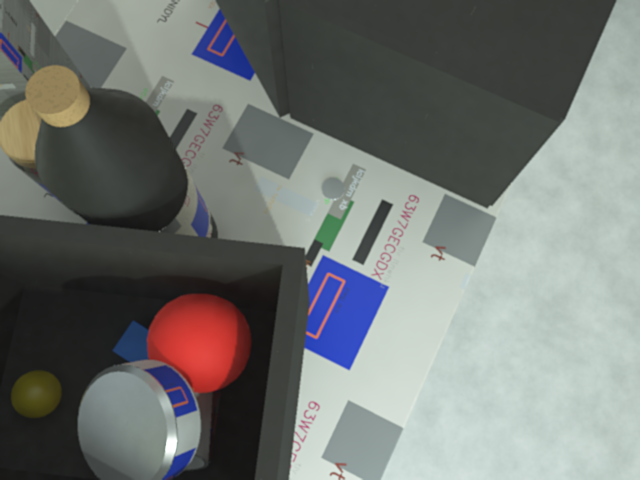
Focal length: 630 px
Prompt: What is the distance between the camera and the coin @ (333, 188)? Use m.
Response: Roughly 0.662 m

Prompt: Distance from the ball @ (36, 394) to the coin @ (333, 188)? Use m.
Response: Roughly 0.345 m

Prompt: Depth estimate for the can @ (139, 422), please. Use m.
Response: Roughly 0.414 m

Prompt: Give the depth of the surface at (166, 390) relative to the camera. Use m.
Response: Roughly 0.414 m

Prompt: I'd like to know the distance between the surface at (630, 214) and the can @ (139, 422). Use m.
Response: Roughly 1.177 m

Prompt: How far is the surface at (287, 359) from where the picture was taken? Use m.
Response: Roughly 0.401 m

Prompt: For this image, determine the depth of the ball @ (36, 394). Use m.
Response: Roughly 0.566 m

